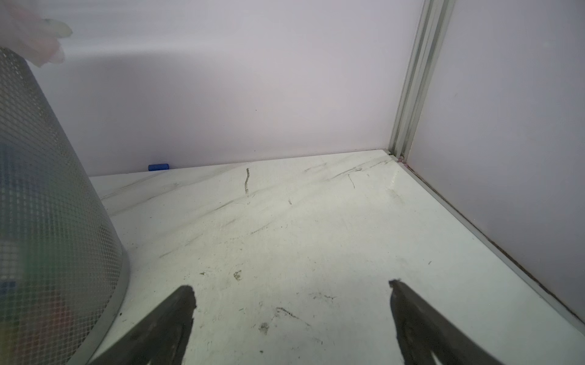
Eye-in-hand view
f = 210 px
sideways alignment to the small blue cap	left: 0.254 meters
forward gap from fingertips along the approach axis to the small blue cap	0.314 meters
